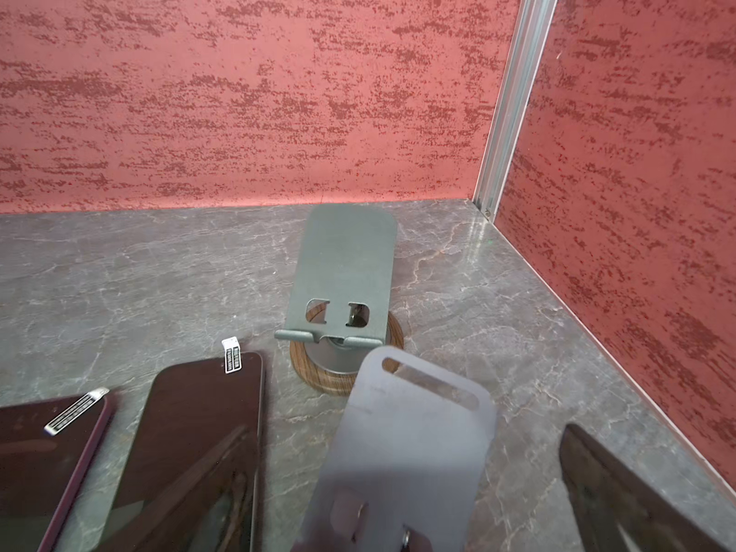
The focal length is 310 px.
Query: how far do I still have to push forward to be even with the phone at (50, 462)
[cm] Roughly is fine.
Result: 5
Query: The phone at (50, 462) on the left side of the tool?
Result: yes
